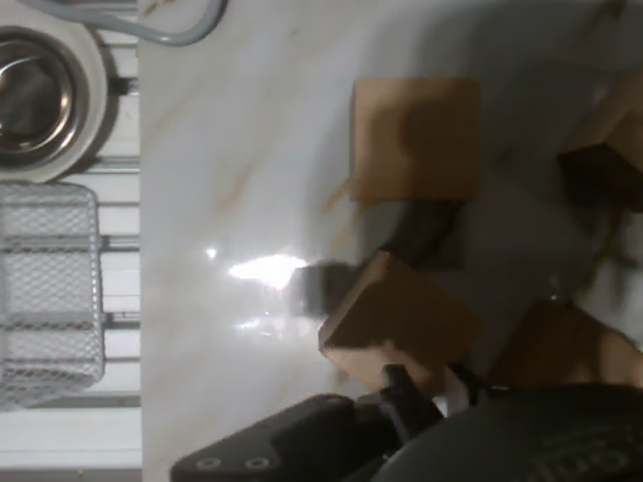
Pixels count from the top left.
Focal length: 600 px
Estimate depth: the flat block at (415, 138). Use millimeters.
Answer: 292mm.
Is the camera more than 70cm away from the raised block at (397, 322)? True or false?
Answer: False.
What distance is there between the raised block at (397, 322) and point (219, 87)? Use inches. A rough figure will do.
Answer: 7in.
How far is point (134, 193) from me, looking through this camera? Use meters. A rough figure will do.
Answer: 0.35m.
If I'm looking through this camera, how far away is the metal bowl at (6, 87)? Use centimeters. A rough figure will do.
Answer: 34cm.
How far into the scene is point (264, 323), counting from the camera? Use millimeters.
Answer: 355mm.
